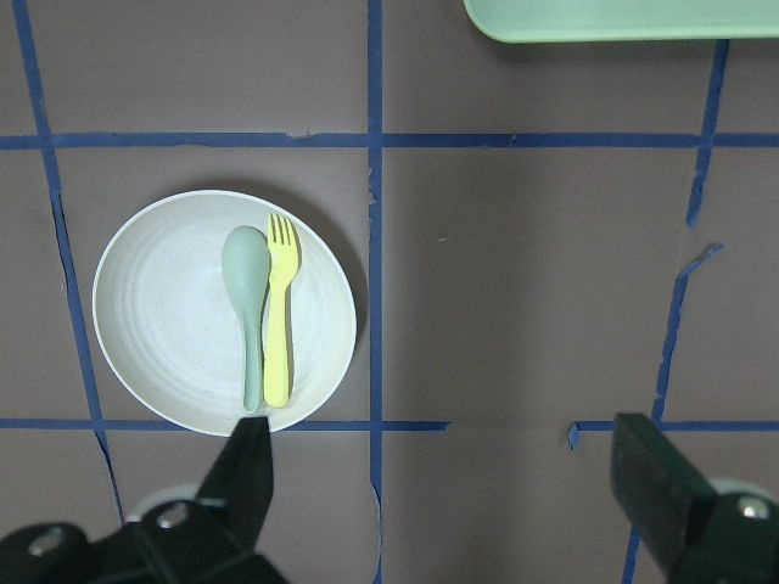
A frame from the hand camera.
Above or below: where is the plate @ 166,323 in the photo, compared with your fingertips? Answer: Above
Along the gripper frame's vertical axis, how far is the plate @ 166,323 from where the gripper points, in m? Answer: Down by 0.048 m
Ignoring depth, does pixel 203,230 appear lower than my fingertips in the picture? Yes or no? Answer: No
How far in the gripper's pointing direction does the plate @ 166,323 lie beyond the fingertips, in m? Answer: About 0.285 m
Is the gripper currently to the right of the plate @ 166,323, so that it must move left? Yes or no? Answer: Yes
